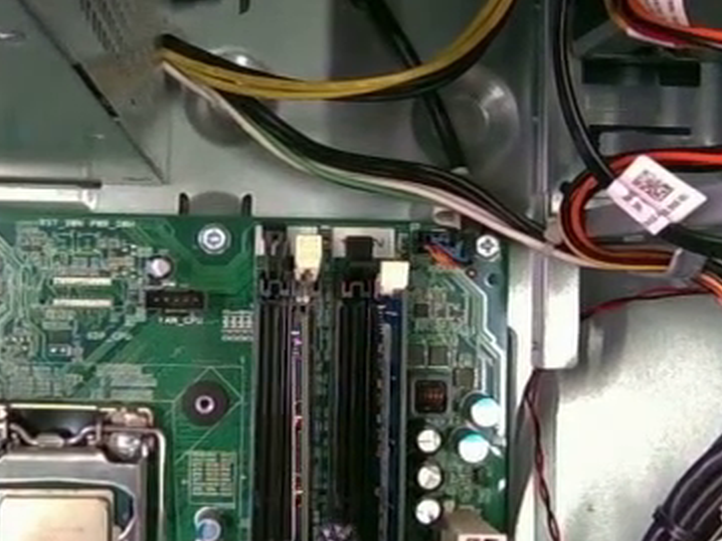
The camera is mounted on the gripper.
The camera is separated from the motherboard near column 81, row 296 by 0.202 m.
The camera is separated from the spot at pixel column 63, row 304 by 0.201 m.
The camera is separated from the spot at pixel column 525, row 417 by 0.229 m.
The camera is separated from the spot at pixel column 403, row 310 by 0.197 m.
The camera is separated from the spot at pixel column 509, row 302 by 0.226 m.
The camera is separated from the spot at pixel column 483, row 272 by 0.219 m.
